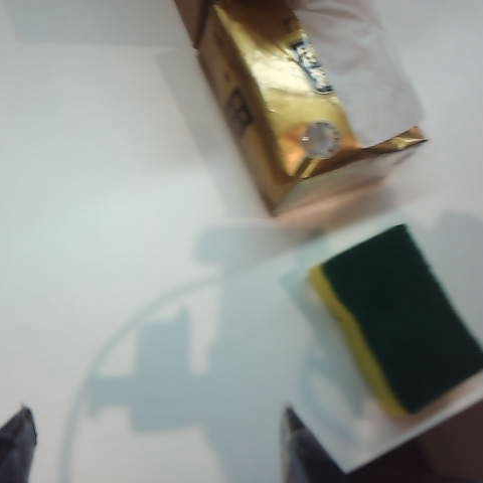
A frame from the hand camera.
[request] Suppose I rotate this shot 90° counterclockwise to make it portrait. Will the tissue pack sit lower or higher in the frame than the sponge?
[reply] lower
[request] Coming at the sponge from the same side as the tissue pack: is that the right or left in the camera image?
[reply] left
